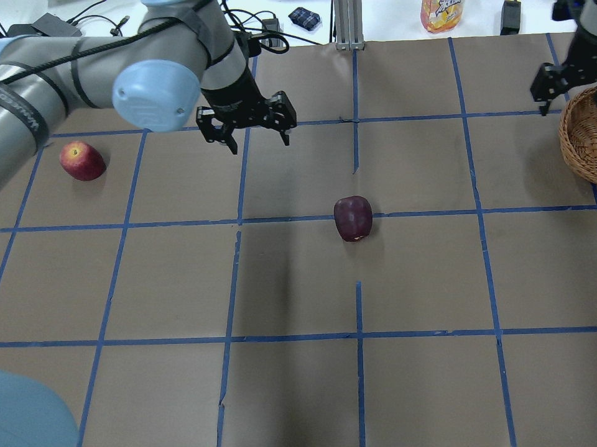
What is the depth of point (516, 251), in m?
0.83
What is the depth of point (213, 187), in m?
0.94
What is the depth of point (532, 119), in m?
0.95
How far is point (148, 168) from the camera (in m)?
0.96
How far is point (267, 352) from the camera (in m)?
0.78
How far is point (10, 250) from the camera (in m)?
0.90
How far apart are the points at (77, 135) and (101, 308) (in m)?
0.44
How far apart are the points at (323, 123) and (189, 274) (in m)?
0.43
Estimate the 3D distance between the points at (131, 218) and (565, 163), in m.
0.91
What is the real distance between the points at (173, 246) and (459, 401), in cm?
61.3
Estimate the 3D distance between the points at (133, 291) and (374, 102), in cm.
65.0
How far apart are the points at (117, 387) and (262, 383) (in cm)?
25.9
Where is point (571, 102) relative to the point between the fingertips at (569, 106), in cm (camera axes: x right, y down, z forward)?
7.8, -4.6, 14.3
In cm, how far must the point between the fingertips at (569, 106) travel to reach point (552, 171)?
18.6
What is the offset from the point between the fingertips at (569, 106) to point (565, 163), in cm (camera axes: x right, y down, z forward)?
7.2, 7.7, 15.7
